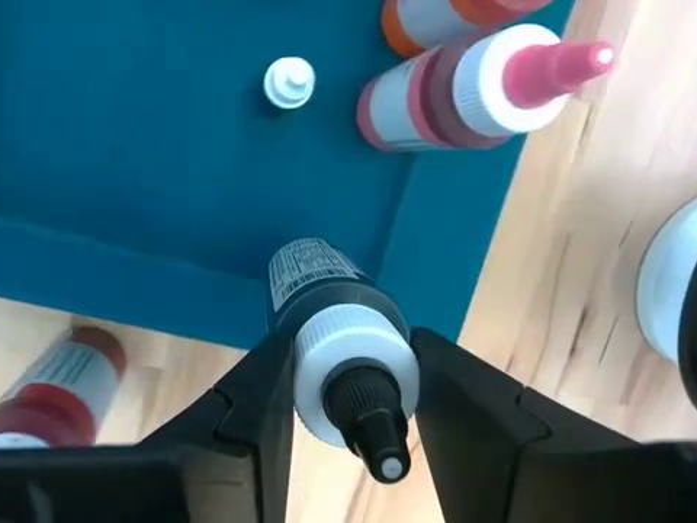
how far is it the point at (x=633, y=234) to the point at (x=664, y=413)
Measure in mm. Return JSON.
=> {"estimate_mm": 118}
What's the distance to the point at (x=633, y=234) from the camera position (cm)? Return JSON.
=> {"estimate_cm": 27.4}
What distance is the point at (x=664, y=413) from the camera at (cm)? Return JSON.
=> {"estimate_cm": 30.6}
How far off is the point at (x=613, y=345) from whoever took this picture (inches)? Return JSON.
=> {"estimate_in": 11.2}
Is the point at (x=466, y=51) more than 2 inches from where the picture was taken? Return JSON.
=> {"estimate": true}
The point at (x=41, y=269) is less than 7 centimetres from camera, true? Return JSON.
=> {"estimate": false}
